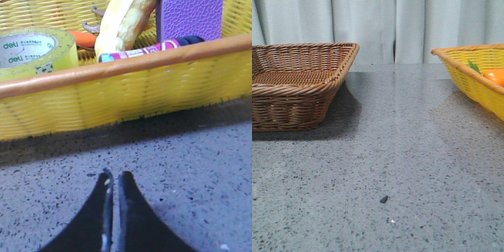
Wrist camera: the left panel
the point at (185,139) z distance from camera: 7.8 inches
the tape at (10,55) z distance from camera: 10.1 inches
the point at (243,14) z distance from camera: 12.6 inches
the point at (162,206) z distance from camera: 6.1 inches
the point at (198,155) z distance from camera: 7.3 inches
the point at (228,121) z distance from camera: 8.3 inches
